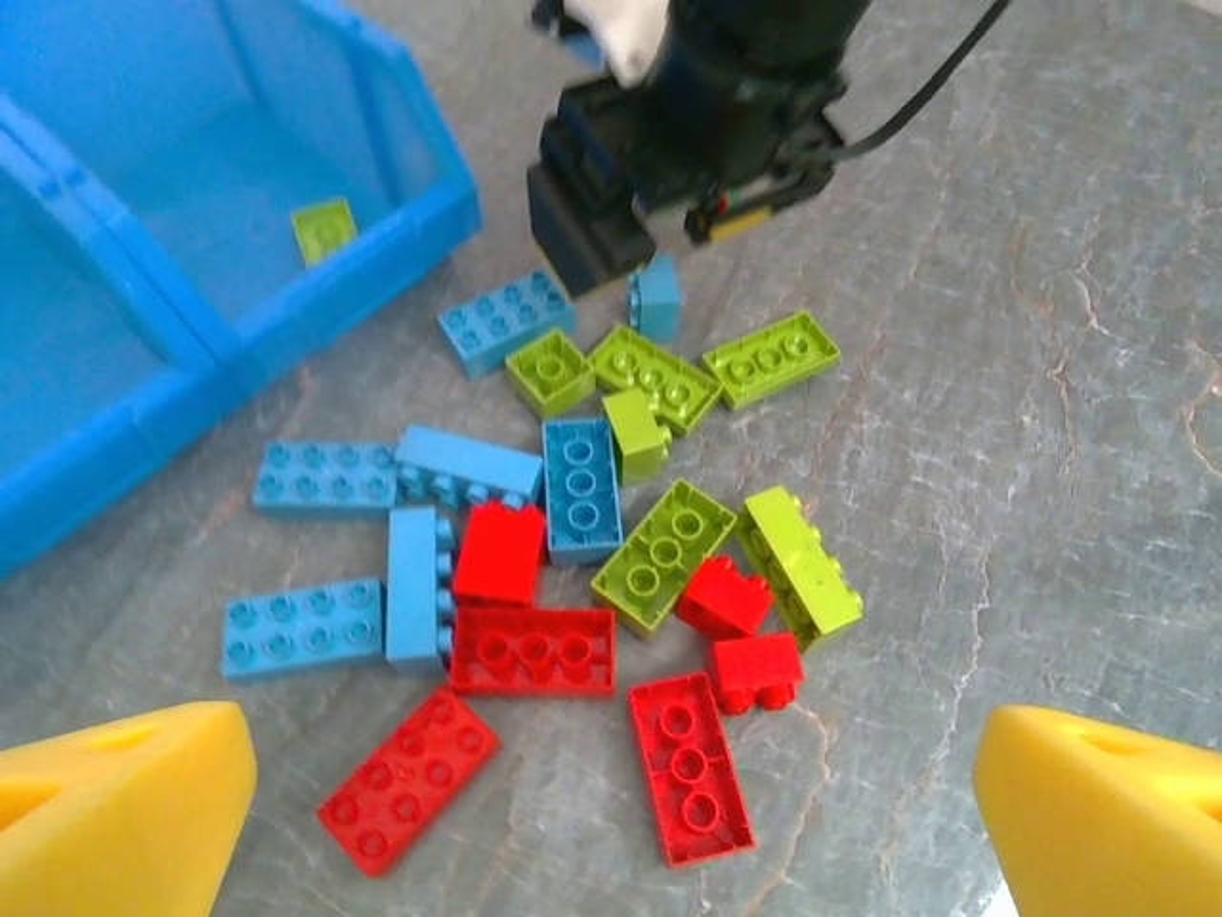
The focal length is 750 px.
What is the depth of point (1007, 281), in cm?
42.0
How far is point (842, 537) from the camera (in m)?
0.345
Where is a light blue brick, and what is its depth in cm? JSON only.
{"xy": [312, 629], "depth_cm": 30.1}
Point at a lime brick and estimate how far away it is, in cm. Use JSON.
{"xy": [753, 367], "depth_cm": 37.9}
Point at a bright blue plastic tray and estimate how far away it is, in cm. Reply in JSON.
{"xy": [172, 125], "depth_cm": 46.8}
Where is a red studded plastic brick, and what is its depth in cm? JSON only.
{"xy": [443, 744], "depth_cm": 28.4}
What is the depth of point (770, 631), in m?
0.321
